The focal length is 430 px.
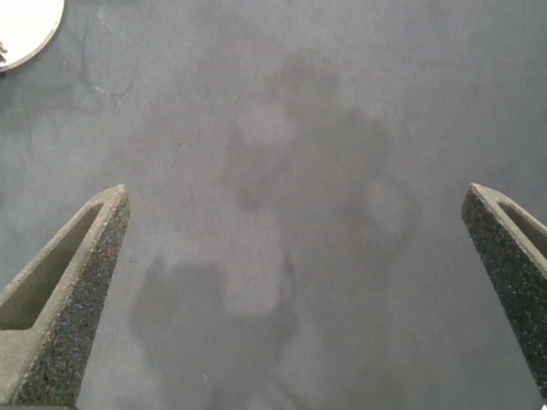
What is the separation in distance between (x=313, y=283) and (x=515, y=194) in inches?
8.08

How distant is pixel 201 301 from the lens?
34.2 cm

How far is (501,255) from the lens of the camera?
4.22 inches

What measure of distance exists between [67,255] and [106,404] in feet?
0.92

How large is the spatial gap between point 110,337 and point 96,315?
0.840ft

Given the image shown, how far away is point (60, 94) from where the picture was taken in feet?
1.12

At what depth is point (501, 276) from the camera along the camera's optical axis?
10.8 centimetres

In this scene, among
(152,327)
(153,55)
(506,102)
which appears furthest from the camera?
(506,102)

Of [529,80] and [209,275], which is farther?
[529,80]

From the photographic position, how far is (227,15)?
1.222 ft

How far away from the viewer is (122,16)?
14.06 inches

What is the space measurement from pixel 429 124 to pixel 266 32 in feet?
0.54

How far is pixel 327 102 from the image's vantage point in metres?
0.38

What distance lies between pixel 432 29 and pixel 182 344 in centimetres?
35.4

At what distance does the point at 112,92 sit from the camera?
0.35 metres

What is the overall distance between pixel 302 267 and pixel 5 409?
30.8 centimetres

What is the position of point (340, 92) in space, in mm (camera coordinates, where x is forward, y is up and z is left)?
(382, 98, -58)

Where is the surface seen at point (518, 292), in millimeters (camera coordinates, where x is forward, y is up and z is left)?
(100, -20, -56)

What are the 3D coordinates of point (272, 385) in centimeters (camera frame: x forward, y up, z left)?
(34.4, -14.6, 0.1)

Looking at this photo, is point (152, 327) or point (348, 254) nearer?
point (152, 327)

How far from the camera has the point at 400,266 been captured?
0.37 meters

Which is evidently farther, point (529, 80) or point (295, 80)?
point (529, 80)

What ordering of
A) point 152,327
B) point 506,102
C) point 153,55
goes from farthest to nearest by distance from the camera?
point 506,102 > point 153,55 > point 152,327
